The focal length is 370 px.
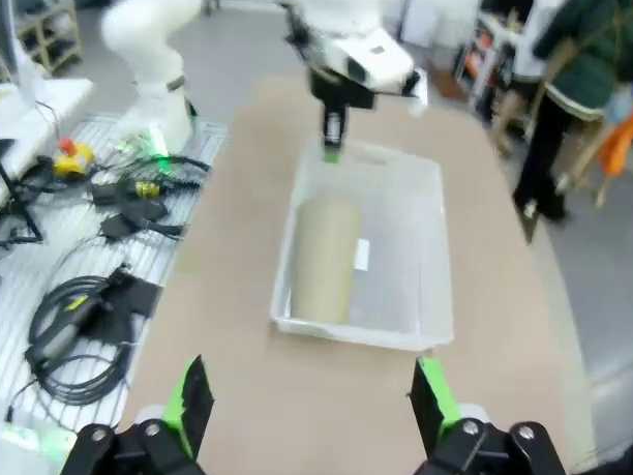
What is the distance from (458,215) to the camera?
25.44 inches

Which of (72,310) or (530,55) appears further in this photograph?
(530,55)

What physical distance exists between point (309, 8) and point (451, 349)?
453 mm

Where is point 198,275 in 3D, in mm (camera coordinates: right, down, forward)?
(-161, 51, 491)

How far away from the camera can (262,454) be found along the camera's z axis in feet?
1.172

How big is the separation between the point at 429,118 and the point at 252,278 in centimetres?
60.6

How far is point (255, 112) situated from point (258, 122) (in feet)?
0.135

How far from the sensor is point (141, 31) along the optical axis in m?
0.543

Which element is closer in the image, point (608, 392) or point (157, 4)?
point (157, 4)

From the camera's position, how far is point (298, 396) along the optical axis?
1.339 feet

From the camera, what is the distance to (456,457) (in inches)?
2.90

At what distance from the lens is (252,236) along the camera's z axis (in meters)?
0.548

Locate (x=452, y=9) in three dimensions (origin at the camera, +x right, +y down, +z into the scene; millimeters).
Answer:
(1320, -2240, 3041)

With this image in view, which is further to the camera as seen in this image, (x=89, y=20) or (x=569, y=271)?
(x=89, y=20)

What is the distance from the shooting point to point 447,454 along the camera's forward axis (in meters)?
0.075

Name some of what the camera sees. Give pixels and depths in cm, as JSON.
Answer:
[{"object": "cup", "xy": [327, 256], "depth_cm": 44.0}, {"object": "basket", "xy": [351, 329], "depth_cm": 40.0}]

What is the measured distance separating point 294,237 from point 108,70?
2.735 meters

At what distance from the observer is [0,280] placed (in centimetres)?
56.0
